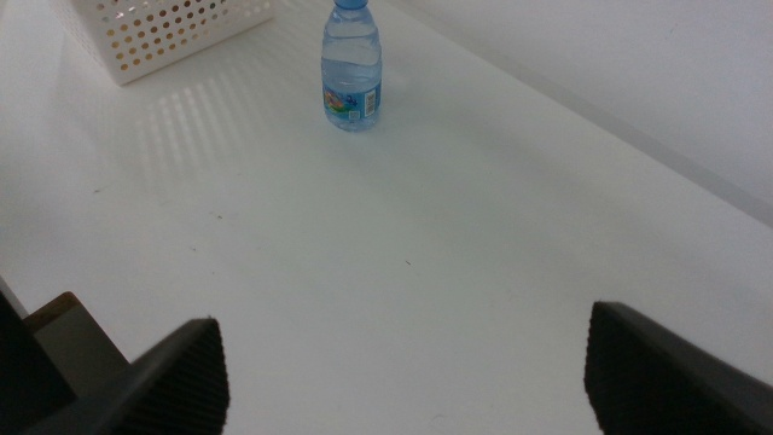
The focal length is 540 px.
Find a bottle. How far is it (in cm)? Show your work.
Pixel: (350, 42)
Edge pixels: (321, 65), (381, 65)
Span in pixels = 381 - 321 = 60 px
Physical span: about 6.2 cm
Distance = focal length * physical span / span in pixels = 540 * 6.2 / 60 = 55.8 cm
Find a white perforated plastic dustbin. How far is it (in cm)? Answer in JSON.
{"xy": [138, 34], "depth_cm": 62.0}
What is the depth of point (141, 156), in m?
0.581
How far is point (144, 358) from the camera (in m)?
0.102
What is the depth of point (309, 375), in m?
0.452
